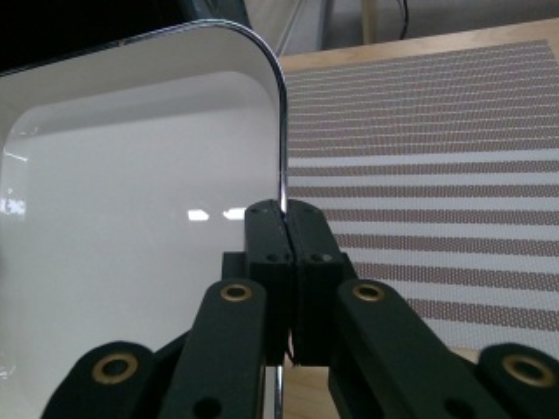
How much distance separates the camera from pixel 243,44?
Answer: about 14.4 centimeters
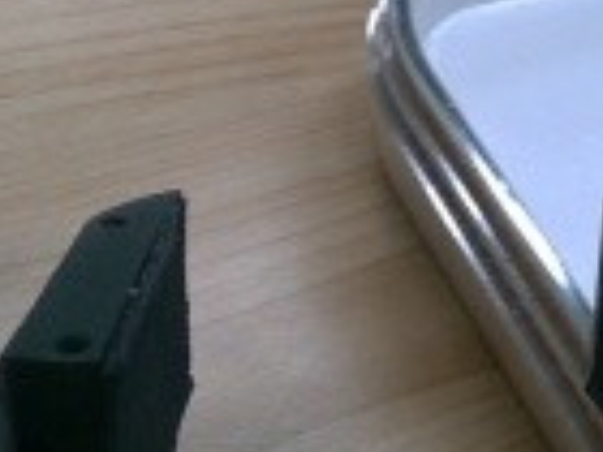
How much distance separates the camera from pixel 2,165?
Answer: about 13.9 centimeters
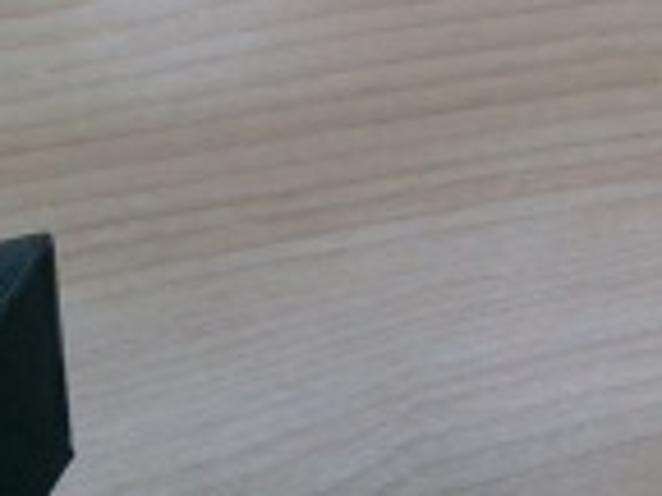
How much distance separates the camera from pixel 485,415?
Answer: about 14.6 centimeters
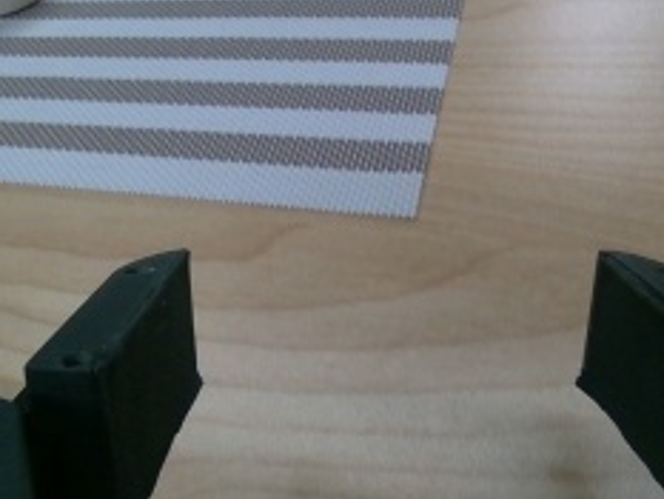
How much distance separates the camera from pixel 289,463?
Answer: about 13.0 centimeters
